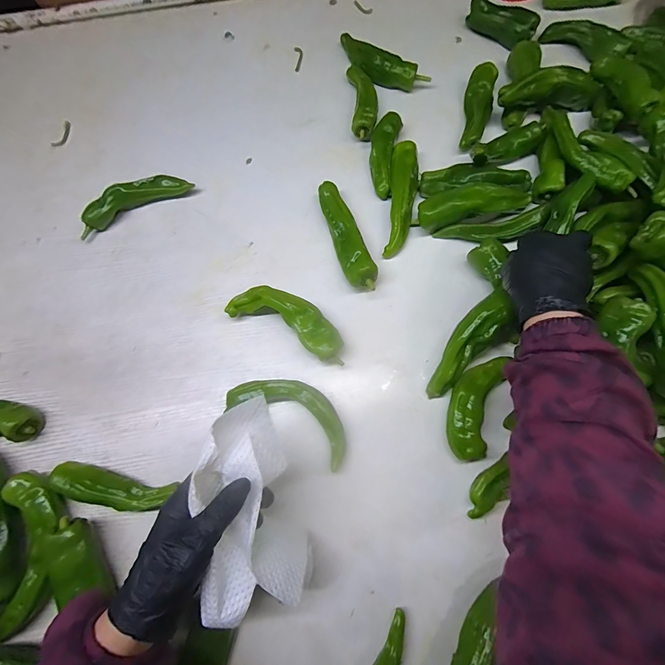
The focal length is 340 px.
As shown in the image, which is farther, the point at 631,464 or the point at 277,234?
the point at 277,234

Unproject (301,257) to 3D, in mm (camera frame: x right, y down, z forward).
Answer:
(-43, -104, 471)

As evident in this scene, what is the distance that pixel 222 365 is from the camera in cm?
43.4

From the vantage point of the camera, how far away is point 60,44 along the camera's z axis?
1.995ft

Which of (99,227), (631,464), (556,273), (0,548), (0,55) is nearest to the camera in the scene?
(631,464)

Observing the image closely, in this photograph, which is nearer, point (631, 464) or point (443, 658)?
point (631, 464)

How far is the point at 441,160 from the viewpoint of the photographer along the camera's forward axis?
48.9cm

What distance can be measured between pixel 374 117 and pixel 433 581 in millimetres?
582

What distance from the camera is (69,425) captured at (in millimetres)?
432

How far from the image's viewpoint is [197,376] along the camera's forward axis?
17.09 inches

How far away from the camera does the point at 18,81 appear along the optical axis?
60.1 cm

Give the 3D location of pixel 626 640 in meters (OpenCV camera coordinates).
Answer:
(0.133, 0.139, 0.154)

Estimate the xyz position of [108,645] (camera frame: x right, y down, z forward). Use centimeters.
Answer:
(-15.7, 21.9, 23.9)

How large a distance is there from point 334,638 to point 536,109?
718 mm

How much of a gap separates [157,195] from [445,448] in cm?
52.4

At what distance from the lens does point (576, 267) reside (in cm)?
30.2

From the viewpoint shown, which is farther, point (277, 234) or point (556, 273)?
point (277, 234)

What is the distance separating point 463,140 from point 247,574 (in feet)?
1.875

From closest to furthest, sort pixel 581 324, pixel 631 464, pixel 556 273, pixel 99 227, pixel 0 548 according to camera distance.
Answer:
pixel 631 464, pixel 581 324, pixel 556 273, pixel 0 548, pixel 99 227

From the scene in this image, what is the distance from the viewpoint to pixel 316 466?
1.283 feet

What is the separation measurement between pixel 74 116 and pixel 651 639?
0.857m

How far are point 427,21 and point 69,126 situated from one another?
0.625m

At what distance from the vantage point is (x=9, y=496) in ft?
1.225
